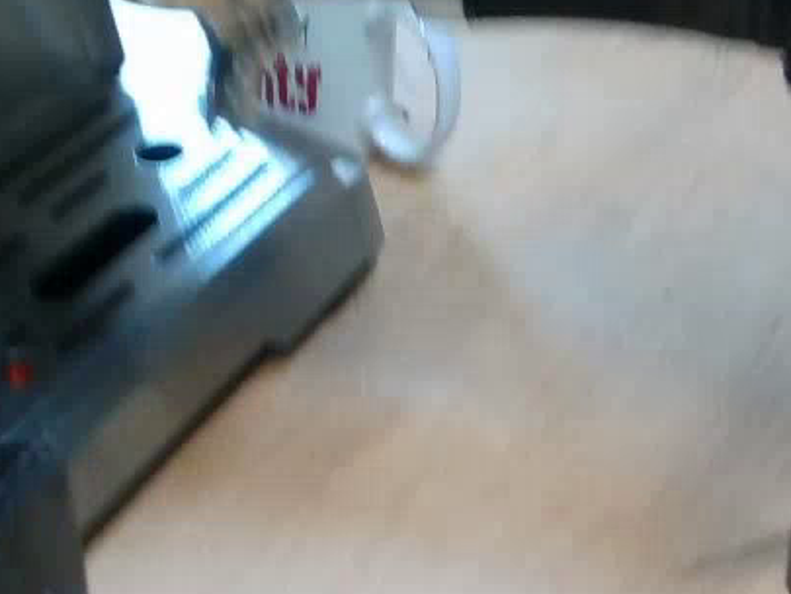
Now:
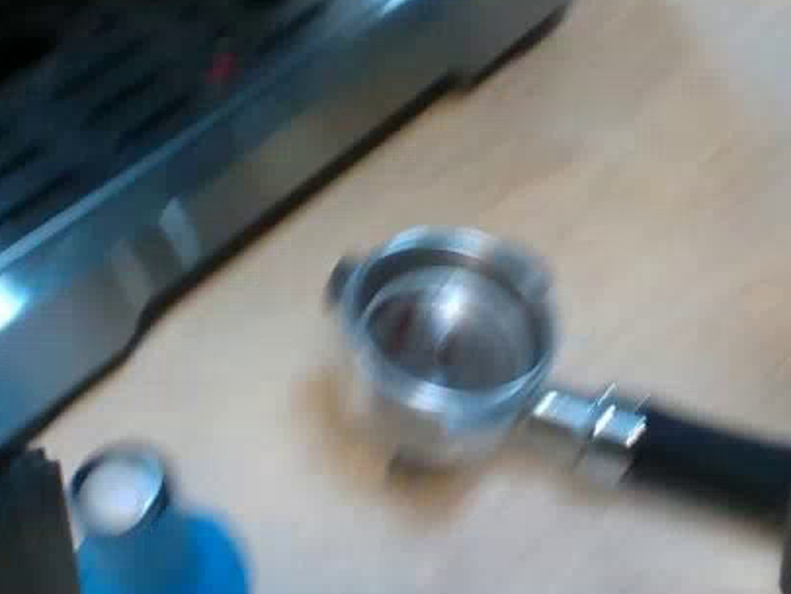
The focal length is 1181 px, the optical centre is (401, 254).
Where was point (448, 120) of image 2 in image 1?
[268, 387]
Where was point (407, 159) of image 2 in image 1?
[229, 436]
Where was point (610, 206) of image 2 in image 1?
[443, 462]
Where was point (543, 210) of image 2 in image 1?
[376, 475]
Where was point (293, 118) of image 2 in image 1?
[103, 422]
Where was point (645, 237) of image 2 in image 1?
[482, 492]
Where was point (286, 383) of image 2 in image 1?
out of view
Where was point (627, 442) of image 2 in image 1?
out of view
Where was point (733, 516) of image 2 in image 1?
out of view
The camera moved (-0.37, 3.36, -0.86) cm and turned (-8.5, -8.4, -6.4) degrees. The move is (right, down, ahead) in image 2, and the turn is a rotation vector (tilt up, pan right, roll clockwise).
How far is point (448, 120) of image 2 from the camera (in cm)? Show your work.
In image 1: (268, 387)
Lens distortion: small
Corrected for the turn = (268, 387) rotated by (8.5, 8.4, 6.4) degrees = (438, 205)
Parallax in y = 205 - 120 = 85 px
Pixels from centre = 205 - 254 = -49 px
Depth = (focal length * move down - pixels from centre * move ahead) / parallax = (1181 * 3.36 - (-49) * (-0.86)) / 85 = (3968.16 - 42.14) / 85 = 3926.02 / 85 = 46.2 cm
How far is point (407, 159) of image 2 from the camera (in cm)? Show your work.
In image 1: (229, 436)
Lens distortion: small
Corrected for the turn = (229, 436) rotated by (8.5, 8.4, 6.4) degrees = (395, 248)
Parallax in y = 248 - 159 = 89 px
Pixels from centre = 248 - 254 = -6 px
Depth = (focal length * move down - pixels from centre * move ahead) / parallax = (1181 * 3.36 - (-6) * (-0.86)) / 89 = (3968.16 - 5.16) / 89 = 3963 / 89 = 44.5 cm
